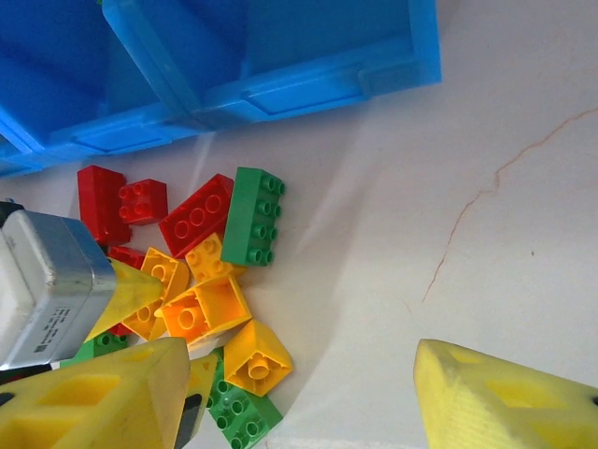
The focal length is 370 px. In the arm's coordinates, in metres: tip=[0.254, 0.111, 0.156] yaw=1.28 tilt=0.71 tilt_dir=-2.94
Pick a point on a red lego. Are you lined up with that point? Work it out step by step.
Red lego: at (200, 217)
Going straight down, the gripper lands at: (390, 311)
Offset right in the image ~ -0.131 m
Offset up in the image ~ 0.063 m
Image right, in the arm's axes = (cos(yaw), sin(yaw)) = (cos(1.28), sin(1.28)) = (0.287, 0.958)
Image up, in the arm's axes = (-sin(yaw), cos(yaw)) = (-0.958, 0.287)
Move = offset right * image right + offset up * image up = -0.131 * (0.287, 0.958) + 0.063 * (-0.958, 0.287) = (-0.098, -0.107) m
Goal = tip + move = (0.254, 0.111) + (-0.098, -0.107) = (0.156, 0.004) m
Distance to move = sqrt((-0.098)**2 + (-0.107)**2) = 0.145 m
Lined up (within 0.02 m)? 0.145 >= 0.02, so no
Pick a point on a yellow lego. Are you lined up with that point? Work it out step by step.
Yellow lego: at (258, 362)
Going straight down, the gripper lands at: (390, 311)
Offset right in the image ~ -0.080 m
Offset up in the image ~ -0.033 m
Image right, in the arm's axes = (cos(yaw), sin(yaw)) = (cos(1.28), sin(1.28)) = (0.287, 0.958)
Image up, in the arm's axes = (-sin(yaw), cos(yaw)) = (-0.958, 0.287)
Move = offset right * image right + offset up * image up = -0.080 * (0.287, 0.958) + (-0.033) * (-0.958, 0.287) = (0.009, -0.086) m
Goal = tip + move = (0.254, 0.111) + (0.009, -0.086) = (0.263, 0.025) m
Distance to move = sqrt(0.009**2 + (-0.086)**2) = 0.086 m
Lined up (within 0.02 m)? 0.086 >= 0.02, so no
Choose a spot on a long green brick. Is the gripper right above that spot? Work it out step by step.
Long green brick: at (249, 234)
Going straight down, the gripper lands at: (390, 311)
Offset right in the image ~ -0.082 m
Offset up in the image ~ 0.047 m
Image right, in the arm's axes = (cos(yaw), sin(yaw)) = (cos(1.28), sin(1.28)) = (0.287, 0.958)
Image up, in the arm's axes = (-sin(yaw), cos(yaw)) = (-0.958, 0.287)
Move = offset right * image right + offset up * image up = -0.082 * (0.287, 0.958) + 0.047 * (-0.958, 0.287) = (-0.069, -0.065) m
Goal = tip + move = (0.254, 0.111) + (-0.069, -0.065) = (0.185, 0.046) m
Distance to move = sqrt((-0.069)**2 + (-0.065)**2) = 0.095 m
Lined up (within 0.02 m)? 0.095 >= 0.02, so no
